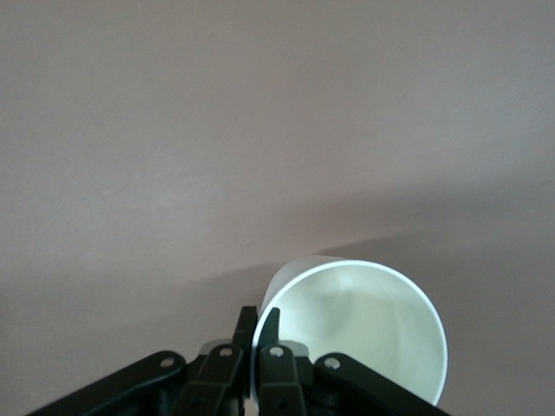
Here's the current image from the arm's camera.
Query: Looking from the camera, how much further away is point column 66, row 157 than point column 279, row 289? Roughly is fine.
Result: 10 cm, approximately.
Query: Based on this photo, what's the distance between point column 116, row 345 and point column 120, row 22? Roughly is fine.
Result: Just about 24 cm.
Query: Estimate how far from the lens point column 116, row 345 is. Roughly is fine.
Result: Around 25 cm.
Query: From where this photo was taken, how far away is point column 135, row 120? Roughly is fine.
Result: Close to 24 cm.
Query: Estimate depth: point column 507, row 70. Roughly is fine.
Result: Maybe 24 cm.
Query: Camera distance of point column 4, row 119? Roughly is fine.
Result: The depth is 25 cm.
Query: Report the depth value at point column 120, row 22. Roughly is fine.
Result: 24 cm from the camera.
